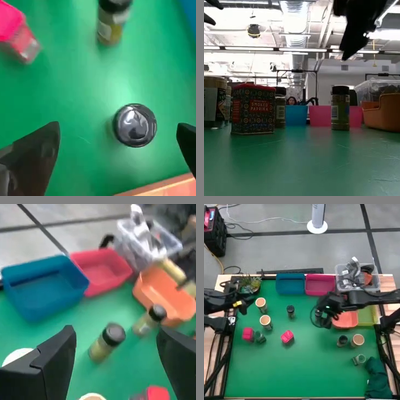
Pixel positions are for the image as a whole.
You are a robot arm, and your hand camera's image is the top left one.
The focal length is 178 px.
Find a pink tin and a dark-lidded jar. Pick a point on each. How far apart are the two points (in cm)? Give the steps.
Pink tin: pixel (0, 24), depth ~ 21.3 cm
Dark-lidded jar: pixel (134, 125), depth ~ 17.2 cm
Gap in the image plane ~ 19.3 cm
Depth gap = 21.3 - 17.2 = 4.1 cm
Straight-line distance = sqrt(gap in the image plane**2 + depth gap**2) = sqrt(19.3**2 + 4.1**2) = 19.7 cm
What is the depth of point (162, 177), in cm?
27.0
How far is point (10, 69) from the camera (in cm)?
29.0
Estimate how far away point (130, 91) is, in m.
0.293
